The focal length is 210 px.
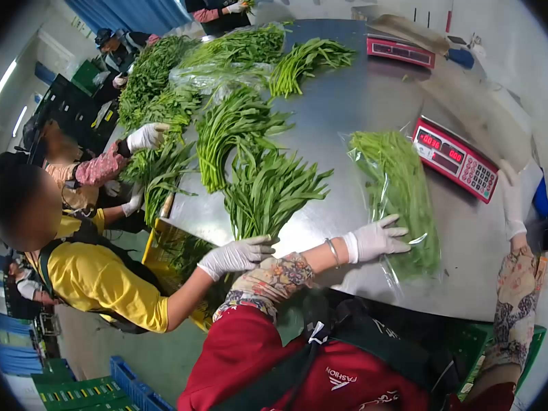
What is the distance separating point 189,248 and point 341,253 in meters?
1.018

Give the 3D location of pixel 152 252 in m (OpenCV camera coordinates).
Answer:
(-0.678, 0.260, 1.013)

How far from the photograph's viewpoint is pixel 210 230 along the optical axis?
61.8 centimetres

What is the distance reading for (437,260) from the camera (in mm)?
360

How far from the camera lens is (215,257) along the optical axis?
18.03 inches

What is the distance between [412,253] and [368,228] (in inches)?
5.37

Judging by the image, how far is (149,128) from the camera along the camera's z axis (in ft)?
1.762

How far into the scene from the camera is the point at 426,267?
1.210 feet

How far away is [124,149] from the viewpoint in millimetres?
544

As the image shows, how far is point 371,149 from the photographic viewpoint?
48.1 centimetres

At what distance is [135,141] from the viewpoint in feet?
1.762

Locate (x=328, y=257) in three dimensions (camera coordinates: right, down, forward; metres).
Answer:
(0.100, 0.094, 0.368)

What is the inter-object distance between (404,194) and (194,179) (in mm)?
638

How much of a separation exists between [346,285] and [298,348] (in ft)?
0.972

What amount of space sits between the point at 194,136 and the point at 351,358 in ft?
2.758

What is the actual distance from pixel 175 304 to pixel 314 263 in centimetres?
32.7

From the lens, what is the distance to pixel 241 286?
0.322 metres

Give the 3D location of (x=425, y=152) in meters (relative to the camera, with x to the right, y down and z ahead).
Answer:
(0.396, -0.139, 0.434)
